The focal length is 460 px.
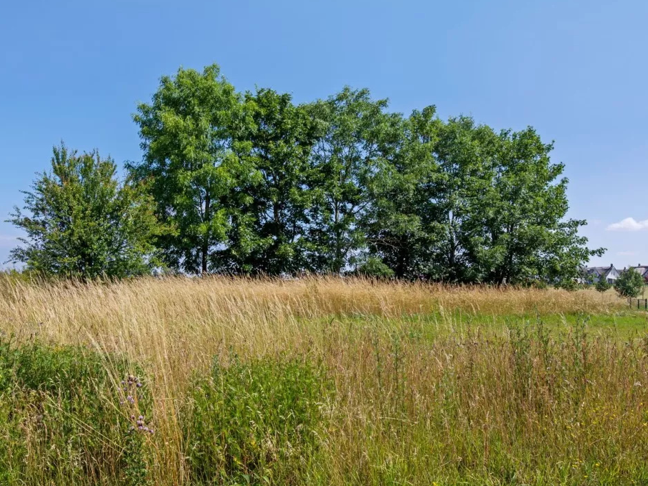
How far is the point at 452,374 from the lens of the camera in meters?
4.48

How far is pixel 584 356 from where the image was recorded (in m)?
5.07

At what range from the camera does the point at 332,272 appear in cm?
2528

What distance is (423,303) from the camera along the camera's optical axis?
13300mm

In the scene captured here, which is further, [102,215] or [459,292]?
[459,292]

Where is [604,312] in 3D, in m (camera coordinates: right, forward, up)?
(10.57, 18.88, -2.74)

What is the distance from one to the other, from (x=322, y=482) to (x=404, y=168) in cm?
2567

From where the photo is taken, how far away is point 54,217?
10.3 metres

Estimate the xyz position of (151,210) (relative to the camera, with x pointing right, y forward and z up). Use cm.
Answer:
(-475, 1227, 87)

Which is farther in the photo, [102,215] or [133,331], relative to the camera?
[102,215]

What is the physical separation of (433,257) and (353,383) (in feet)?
82.6

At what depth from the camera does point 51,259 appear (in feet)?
33.4

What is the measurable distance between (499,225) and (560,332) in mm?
22894

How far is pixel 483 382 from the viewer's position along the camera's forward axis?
15.1ft

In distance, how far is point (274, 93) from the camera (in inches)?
1114

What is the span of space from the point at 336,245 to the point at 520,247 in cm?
1064

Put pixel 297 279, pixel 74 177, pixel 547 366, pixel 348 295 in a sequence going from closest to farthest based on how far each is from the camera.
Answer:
1. pixel 547 366
2. pixel 74 177
3. pixel 348 295
4. pixel 297 279

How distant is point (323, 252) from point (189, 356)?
2218 cm

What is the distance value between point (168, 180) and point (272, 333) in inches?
823

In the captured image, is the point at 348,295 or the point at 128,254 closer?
the point at 128,254

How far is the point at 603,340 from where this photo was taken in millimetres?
5872

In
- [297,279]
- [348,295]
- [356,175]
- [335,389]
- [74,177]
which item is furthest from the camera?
[356,175]

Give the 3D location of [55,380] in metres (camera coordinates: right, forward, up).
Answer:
(-2.16, 3.43, -1.10)
